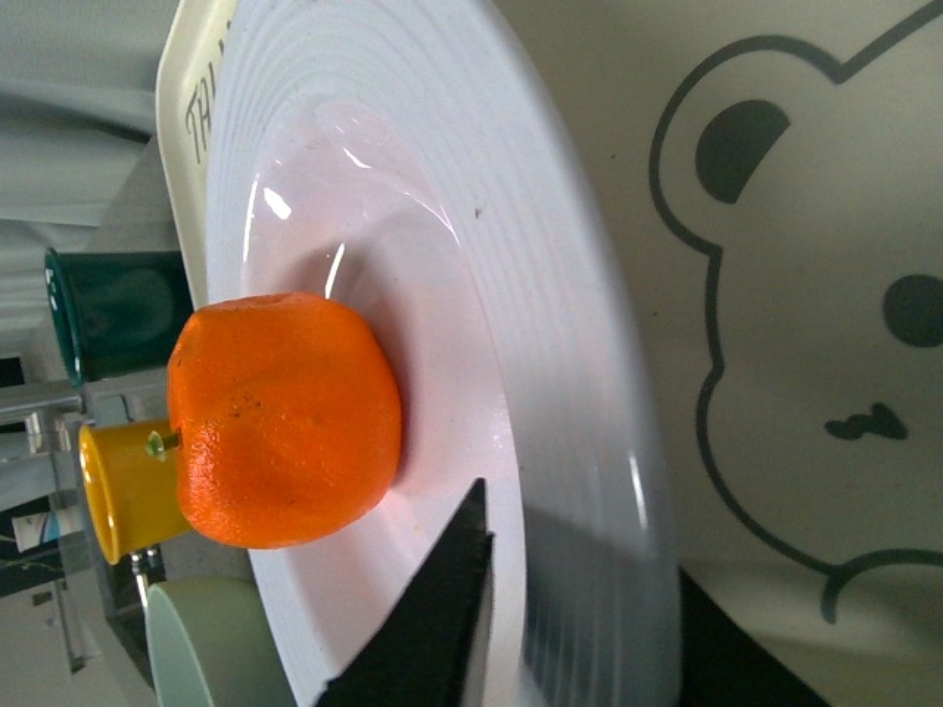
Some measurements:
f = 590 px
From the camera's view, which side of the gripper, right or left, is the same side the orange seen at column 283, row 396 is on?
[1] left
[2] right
[1]
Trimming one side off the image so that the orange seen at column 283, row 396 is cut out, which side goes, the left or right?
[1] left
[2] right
[1]
